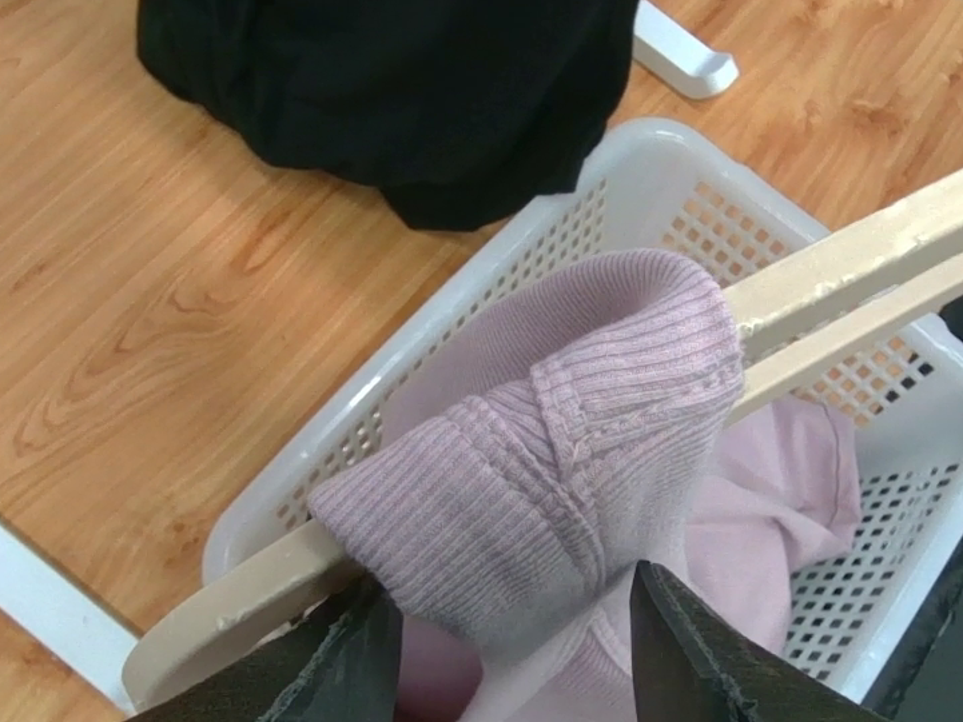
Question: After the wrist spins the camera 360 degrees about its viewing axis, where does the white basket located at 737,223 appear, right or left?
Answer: Right.

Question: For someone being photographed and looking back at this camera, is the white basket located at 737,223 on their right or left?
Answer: Left.

